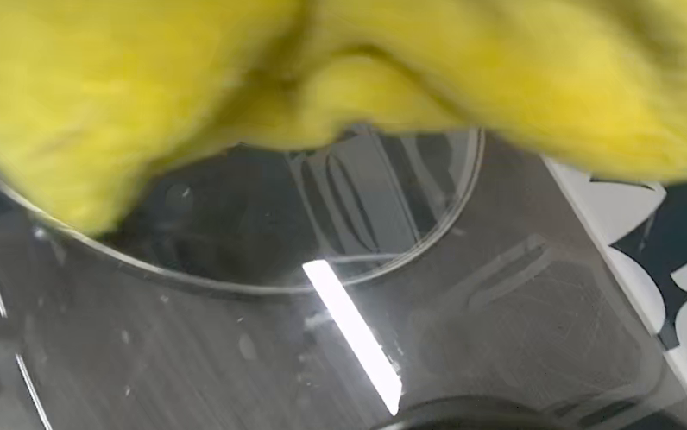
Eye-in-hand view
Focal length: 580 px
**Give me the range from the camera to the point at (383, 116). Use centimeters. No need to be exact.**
10 cm

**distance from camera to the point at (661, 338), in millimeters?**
497 mm

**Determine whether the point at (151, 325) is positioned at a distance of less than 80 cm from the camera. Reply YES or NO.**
YES

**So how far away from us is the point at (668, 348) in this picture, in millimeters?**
497 mm

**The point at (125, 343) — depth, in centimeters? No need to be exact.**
35 cm

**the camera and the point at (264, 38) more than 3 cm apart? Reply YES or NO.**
YES

